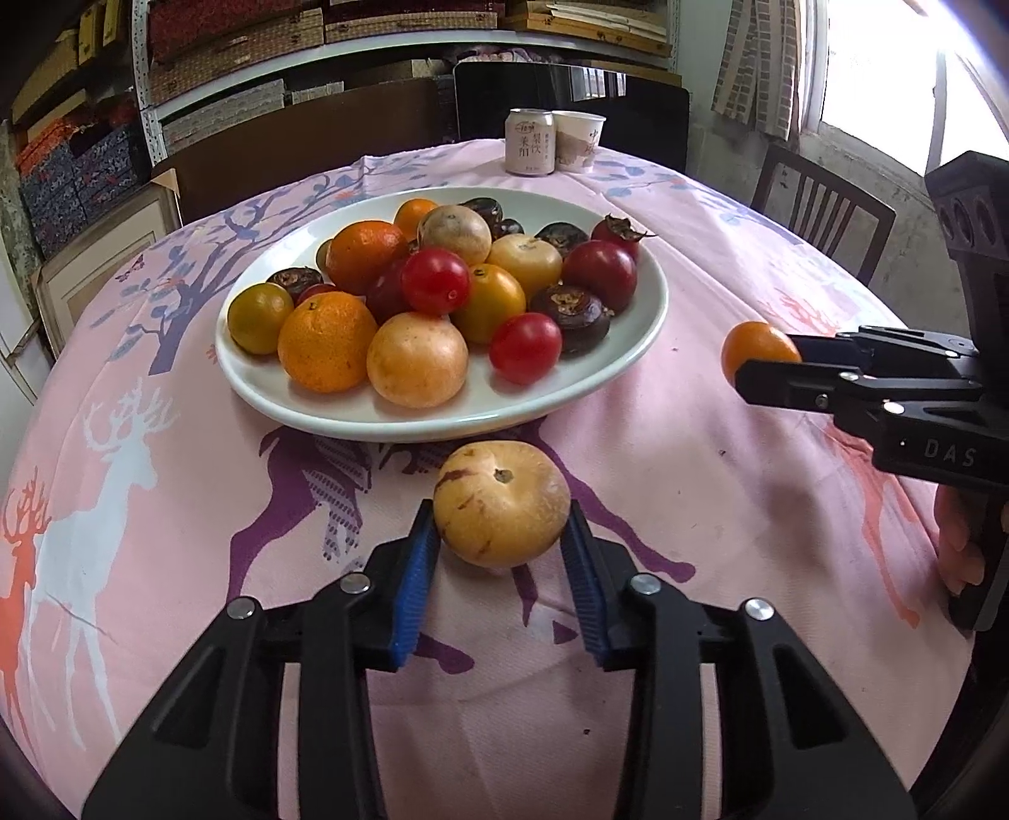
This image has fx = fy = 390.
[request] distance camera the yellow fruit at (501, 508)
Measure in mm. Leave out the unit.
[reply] 102
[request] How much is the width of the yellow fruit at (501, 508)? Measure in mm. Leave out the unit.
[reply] 40
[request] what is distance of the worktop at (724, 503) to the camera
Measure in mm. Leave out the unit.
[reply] 140
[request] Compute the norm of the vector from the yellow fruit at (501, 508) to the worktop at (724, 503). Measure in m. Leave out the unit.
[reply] 0.102
